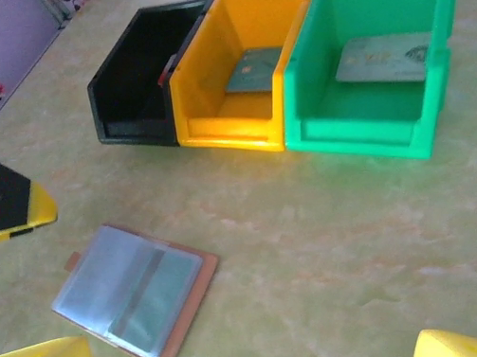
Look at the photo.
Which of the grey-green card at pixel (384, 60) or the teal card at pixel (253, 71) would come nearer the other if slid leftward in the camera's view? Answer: The grey-green card
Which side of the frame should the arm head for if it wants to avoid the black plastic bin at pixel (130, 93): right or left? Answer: Right
